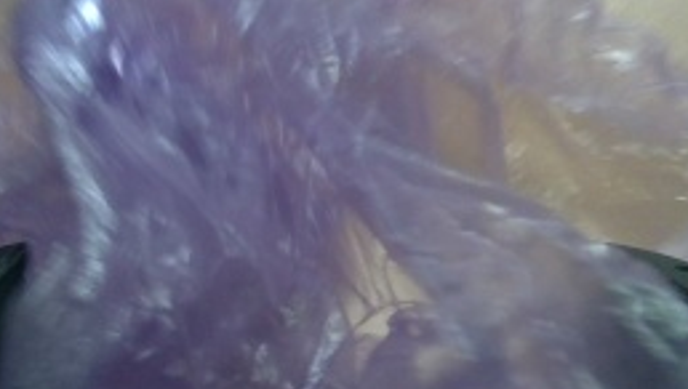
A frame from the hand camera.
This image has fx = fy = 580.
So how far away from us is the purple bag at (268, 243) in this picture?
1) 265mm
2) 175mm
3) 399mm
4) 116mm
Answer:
4)
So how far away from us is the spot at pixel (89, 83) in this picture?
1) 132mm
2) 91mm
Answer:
1)
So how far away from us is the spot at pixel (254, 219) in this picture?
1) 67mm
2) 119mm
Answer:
2)
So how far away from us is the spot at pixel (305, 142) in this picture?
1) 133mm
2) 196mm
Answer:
1)
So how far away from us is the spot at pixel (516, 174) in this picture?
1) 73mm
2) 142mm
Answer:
2)
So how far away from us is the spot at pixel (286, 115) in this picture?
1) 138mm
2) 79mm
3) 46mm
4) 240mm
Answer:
1)
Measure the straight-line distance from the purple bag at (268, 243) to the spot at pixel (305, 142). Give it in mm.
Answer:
28mm
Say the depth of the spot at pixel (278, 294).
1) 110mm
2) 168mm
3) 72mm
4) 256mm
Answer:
1)
